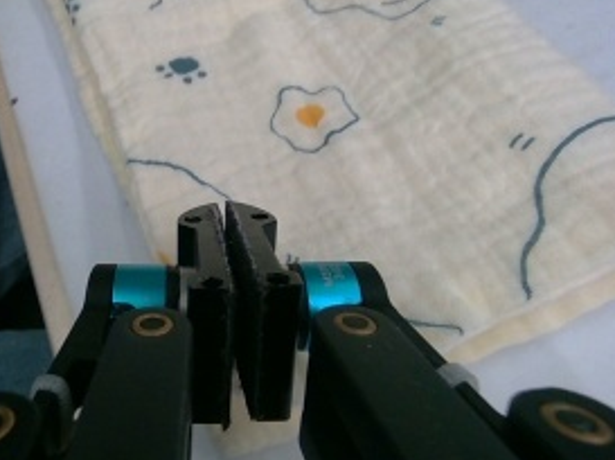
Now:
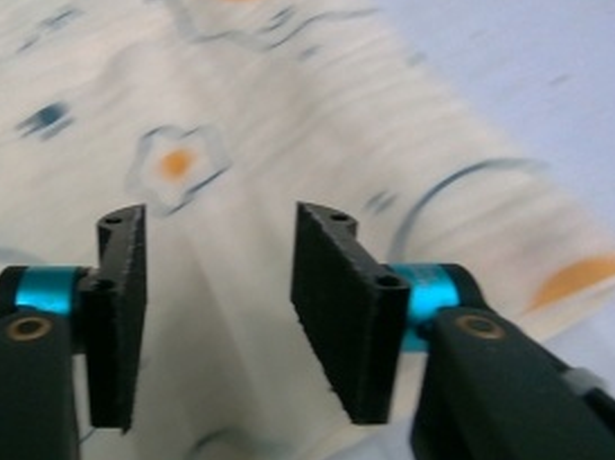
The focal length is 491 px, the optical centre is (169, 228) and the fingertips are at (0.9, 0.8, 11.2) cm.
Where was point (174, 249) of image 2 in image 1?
[319, 177]
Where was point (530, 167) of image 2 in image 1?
out of view
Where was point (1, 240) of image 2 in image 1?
[150, 154]
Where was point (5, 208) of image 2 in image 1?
[151, 131]
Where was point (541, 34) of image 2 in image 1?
out of view
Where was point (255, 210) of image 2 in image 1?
[393, 149]
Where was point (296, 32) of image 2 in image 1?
[422, 4]
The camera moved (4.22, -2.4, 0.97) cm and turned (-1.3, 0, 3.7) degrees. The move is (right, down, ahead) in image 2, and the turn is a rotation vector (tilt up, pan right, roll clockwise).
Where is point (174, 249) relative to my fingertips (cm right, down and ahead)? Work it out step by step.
In image 1: (319, 177)
Lens distortion: small
Without the rotation = (319, 177) rotated by (1.3, 0, -3.7) degrees = (315, 156)
Parallax in x = 315 - 174 = 141 px
Pixels from centre = 315 - 169 = 146 px
Depth = (focal length · move right - pixels from centre · move ahead) / parallax = (491 · 4.22 - 146 · 0.97) / 141 = (2072.02 - 141.62) / 141 = 1930.4 / 141 = 13.7 cm
Right of the camera = (x - centre x) · depth / focal length = (174 - 169) · 13.7 / 491 = 0.1 cm
Down from the camera = (y - centre y) · depth / focal length = (249 - 228) · 13.7 / 491 = 0.6 cm
From the fingertips = (right, down, depth) - fingertips = (0.1, 0.6, 13.7) - (0.9, 0.8, 11.2) = (-0.8, -0.2, 2.5) cm
If I closed now, would that point be between the fingertips? no
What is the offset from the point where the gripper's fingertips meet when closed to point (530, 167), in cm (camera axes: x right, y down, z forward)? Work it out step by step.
In image 1: out of view, so can't triangulate
Depth ≈ 13.0 cm
Right of the camera = (x - centre x) · depth / focal length = (530 - 169) · 13.0 / 491 = 9.6 cm
Down from the camera = (y - centre y) · depth / focal length = (167 - 228) · 13.0 / 491 = -1.6 cm
From the fingertips = (right, down, depth) - fingertips = (9.6, -1.6, 13.0) - (0.9, 0.8, 11.2) = (8.7, -2.4, 1.8) cm
If I closed now, would that point be between the fingertips? no
